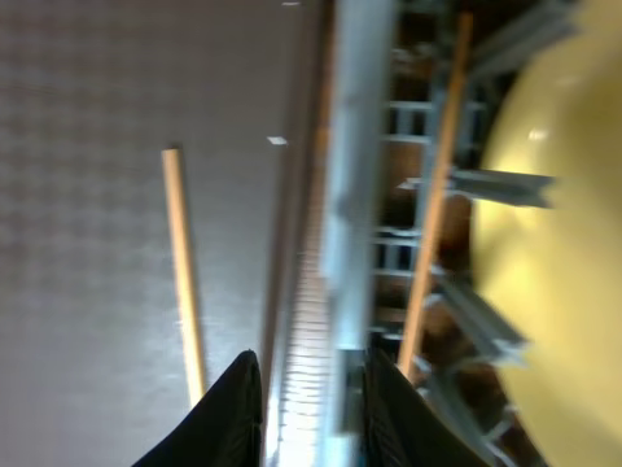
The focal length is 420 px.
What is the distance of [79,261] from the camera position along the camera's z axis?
236mm

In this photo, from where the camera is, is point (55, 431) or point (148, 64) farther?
point (55, 431)

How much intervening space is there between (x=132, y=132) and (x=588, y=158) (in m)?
0.213

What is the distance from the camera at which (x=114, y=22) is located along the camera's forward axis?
212 mm

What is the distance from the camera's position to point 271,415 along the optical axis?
9.69 inches

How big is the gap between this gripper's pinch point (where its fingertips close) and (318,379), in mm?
155

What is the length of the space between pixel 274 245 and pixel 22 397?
18.4cm

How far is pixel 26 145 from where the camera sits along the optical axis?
225 mm

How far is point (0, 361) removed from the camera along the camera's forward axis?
0.249 meters

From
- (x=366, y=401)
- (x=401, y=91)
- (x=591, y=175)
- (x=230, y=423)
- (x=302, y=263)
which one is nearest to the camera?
(x=230, y=423)

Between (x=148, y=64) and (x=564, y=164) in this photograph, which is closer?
(x=564, y=164)

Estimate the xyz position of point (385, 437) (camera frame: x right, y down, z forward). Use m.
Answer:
(0.013, 0.036, 0.074)

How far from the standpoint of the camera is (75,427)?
0.255 m

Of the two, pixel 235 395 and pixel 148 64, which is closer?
pixel 235 395

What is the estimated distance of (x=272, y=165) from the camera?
0.727 feet

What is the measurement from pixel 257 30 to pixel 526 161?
0.466 ft

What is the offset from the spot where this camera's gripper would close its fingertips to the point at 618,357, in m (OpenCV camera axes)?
(0.112, 0.010, 0.057)

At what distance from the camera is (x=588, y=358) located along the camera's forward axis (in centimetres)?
16.1

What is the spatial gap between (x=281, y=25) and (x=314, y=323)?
0.157m

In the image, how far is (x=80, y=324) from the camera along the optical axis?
243 mm

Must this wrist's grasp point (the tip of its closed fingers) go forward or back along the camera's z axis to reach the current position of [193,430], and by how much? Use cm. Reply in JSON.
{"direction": "back", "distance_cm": 4.0}

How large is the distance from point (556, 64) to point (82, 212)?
0.238 m

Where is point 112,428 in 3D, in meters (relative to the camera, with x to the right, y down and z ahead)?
(-0.122, 0.119, 0.254)

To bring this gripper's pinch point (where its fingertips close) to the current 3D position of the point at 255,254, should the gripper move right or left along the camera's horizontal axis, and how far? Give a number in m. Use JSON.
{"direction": "left", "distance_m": 0.028}

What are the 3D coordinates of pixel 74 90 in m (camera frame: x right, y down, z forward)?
(-0.125, -0.076, 0.219)

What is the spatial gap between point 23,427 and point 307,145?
246 mm

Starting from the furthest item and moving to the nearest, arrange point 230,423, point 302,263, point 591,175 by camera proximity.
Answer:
point 302,263 → point 591,175 → point 230,423
